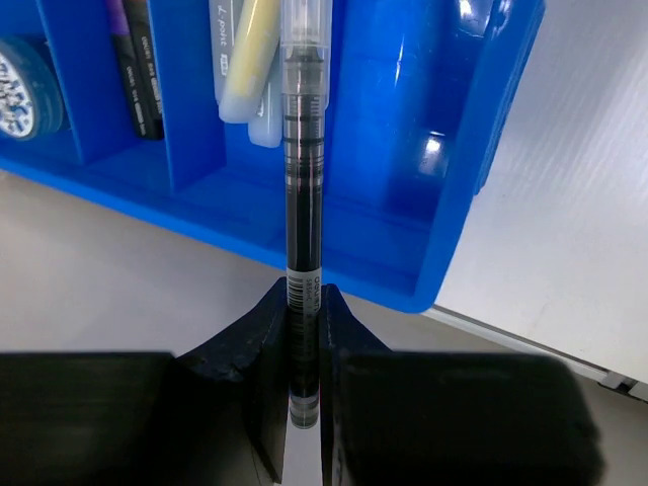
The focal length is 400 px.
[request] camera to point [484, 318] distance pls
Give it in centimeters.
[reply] 28.2
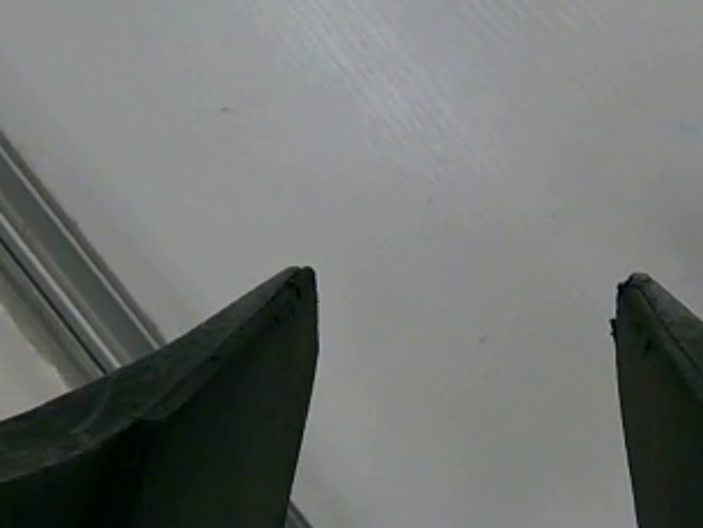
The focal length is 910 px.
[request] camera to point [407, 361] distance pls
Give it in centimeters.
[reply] 38.4
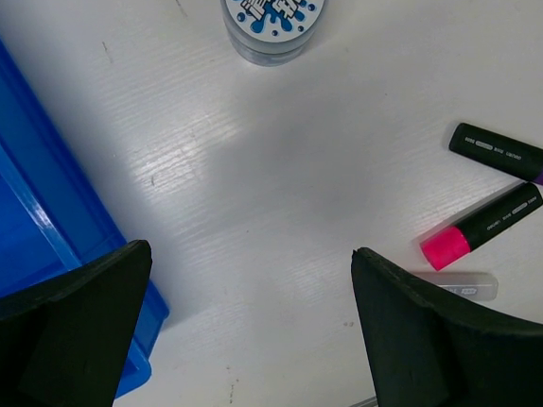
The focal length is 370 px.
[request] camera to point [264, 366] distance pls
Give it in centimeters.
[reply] 34.0
